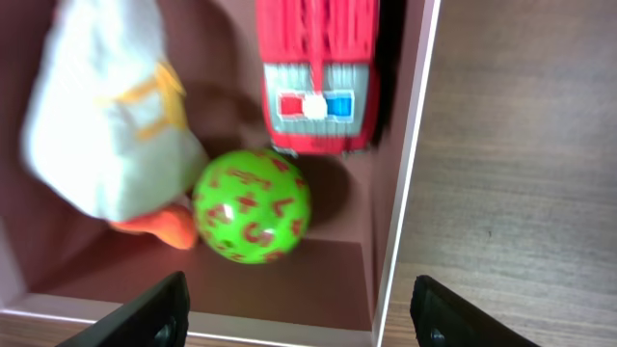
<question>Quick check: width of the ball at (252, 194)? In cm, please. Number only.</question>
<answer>5.8</answer>
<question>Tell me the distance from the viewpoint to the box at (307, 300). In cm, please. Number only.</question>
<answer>16.6</answer>
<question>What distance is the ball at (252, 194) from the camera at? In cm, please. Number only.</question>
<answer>15.0</answer>
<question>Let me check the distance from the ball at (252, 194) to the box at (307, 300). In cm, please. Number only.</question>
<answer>6.5</answer>
